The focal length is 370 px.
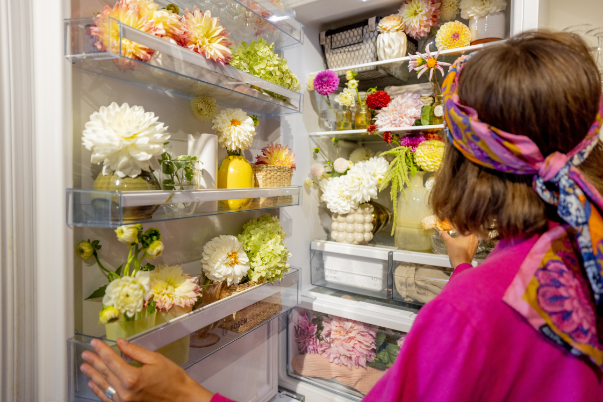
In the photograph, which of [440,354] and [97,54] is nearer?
[440,354]

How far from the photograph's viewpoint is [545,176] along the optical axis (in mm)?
538

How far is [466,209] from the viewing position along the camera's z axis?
0.63m

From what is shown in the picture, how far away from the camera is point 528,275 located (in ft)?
1.72

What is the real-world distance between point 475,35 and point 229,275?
1.17 metres

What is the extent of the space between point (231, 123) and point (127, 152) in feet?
1.27

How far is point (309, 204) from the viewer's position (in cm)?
167

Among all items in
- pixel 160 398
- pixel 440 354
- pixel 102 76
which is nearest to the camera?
pixel 440 354

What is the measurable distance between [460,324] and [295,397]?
4.07 feet

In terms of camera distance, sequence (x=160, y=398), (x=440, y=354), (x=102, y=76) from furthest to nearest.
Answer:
(x=102, y=76) > (x=160, y=398) > (x=440, y=354)

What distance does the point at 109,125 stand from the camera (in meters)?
0.75

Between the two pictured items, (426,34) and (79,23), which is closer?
(79,23)

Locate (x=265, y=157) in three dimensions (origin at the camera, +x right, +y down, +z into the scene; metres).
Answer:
(-0.12, -0.15, 1.26)

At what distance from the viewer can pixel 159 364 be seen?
691 mm

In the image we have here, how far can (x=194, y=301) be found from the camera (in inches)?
36.2

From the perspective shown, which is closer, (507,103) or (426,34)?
(507,103)

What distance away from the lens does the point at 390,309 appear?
144 cm

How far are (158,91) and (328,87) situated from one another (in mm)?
768

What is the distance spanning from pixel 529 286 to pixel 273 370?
1254mm

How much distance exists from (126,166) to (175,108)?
35cm

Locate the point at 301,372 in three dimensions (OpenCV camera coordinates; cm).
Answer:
(0, 72, 157)

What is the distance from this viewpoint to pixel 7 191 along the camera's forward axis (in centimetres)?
75

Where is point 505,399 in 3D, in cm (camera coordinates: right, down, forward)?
(30, 29, 54)
